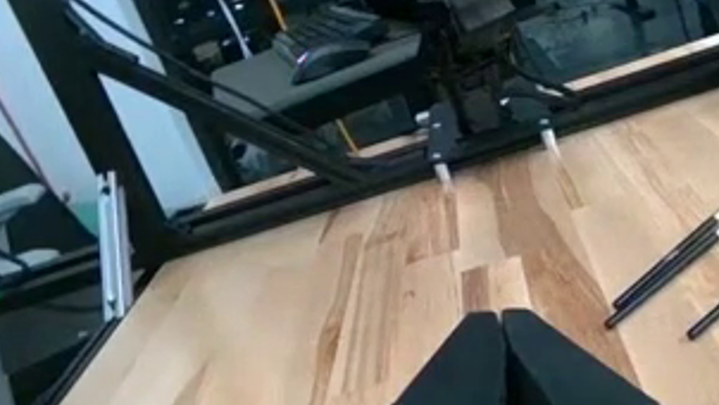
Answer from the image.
Estimate the distance from the camera to the surface at (515, 306). I need it in centimetres. Format: JSON Answer: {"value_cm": 47.9}
Estimate the distance from the camera to the surface at (653, 182). I need it in centimetres. Format: JSON Answer: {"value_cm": 57.1}
Estimate the distance from the camera to the surface at (208, 3). I need it in centimetres. Format: JSON Answer: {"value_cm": 364.0}
Estimate the distance from the camera to the surface at (570, 167). I need it in centimetres. Format: JSON Answer: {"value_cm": 65.9}
